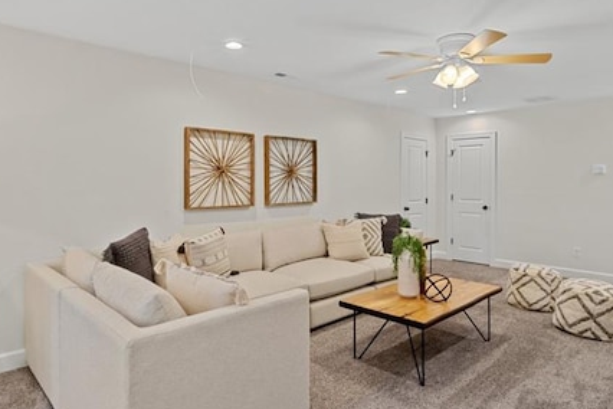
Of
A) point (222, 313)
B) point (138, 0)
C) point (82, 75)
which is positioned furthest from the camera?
point (82, 75)

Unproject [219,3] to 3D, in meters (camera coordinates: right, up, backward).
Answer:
(-0.54, 1.24, -2.49)

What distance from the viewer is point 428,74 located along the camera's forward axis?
4126 mm

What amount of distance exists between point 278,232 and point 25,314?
7.39 feet

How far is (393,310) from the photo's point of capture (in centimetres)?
289

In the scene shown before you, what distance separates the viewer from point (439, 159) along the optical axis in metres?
6.98

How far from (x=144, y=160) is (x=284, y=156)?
163cm

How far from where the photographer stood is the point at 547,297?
4.15 m

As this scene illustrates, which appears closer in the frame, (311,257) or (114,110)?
(114,110)

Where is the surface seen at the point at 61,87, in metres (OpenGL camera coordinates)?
(-1.86, 0.89, -3.06)

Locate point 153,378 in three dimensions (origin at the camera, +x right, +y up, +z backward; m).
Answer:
(-0.58, -0.65, -1.55)

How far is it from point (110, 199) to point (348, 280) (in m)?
2.24

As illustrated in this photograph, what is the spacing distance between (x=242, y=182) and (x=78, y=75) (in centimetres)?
178

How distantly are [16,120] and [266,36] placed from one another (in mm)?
1896

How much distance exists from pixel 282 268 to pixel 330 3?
2.50 m

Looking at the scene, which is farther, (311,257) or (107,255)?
(311,257)

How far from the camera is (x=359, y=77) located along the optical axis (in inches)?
168

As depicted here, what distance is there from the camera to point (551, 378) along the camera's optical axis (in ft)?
9.20

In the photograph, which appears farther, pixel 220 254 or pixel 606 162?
pixel 606 162

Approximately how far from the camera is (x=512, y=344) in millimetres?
3351

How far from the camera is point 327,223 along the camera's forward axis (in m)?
4.75

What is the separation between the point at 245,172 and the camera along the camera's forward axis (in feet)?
14.2

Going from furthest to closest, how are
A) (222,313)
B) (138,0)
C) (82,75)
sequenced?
(82,75)
(138,0)
(222,313)
